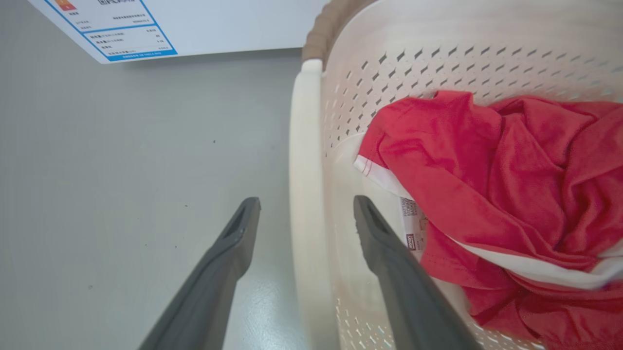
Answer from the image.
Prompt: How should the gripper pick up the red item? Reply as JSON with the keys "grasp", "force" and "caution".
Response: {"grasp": "pinch a raised fold of the fabric", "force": "gentle but firm", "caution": "lift slowly so it does not snag on the basket"}

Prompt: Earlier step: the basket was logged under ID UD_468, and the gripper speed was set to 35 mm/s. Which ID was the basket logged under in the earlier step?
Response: The basket was logged under ID UD_468.

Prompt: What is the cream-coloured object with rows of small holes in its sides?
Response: A plastic laundry basket

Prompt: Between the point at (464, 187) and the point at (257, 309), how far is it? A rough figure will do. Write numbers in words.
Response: Two hundred fourteen millimetres

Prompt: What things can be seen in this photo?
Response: A cream basket holding red and white fabric, a white object with a blue-edged label, a grey surface and two dark gripper fingers are in view.

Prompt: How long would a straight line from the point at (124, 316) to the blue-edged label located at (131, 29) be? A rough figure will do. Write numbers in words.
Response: Two hundred sixty-eight millimetres

